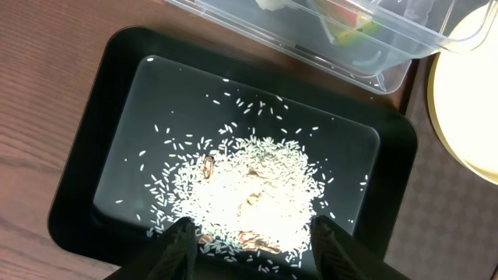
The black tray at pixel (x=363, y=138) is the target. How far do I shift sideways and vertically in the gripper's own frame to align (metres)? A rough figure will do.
Right: 0.11 m, down: 0.04 m.
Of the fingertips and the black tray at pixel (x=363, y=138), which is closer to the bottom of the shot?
The fingertips.
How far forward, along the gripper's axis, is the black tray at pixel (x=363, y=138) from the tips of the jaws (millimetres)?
156 mm.
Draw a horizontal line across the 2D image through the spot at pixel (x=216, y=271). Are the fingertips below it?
No.
